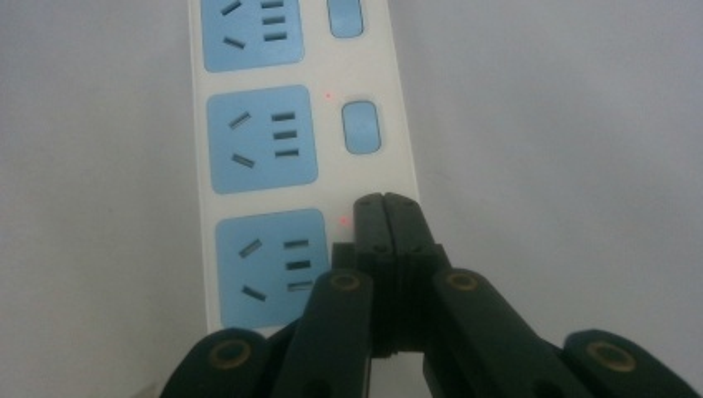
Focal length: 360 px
Which is further off, the surface at (73, 131) or the small blue switch @ (362, 126)?

the surface at (73, 131)

what depth is the surface at (554, 228) at
Write numbers in words.

fourteen centimetres

